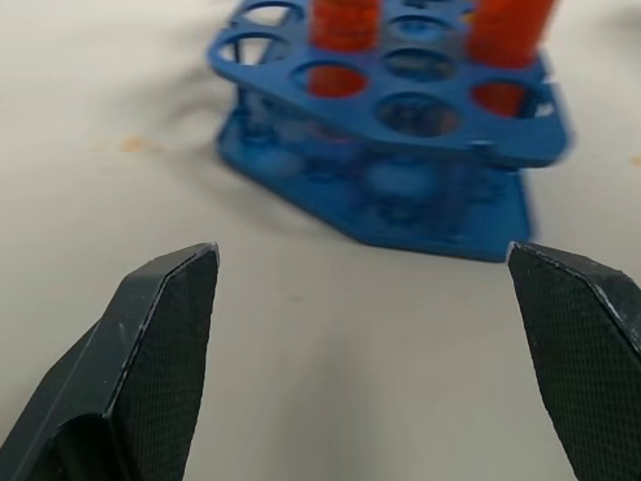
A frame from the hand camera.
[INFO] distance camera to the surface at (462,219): 17.4 centimetres.
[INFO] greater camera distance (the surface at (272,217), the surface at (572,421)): The surface at (272,217).
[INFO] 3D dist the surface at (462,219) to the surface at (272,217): 6.7 centimetres.
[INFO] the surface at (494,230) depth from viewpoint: 18.0 centimetres.
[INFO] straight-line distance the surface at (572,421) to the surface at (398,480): 5.4 centimetres.
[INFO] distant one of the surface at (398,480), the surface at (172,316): The surface at (398,480).
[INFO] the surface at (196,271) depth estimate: 9.0 centimetres.
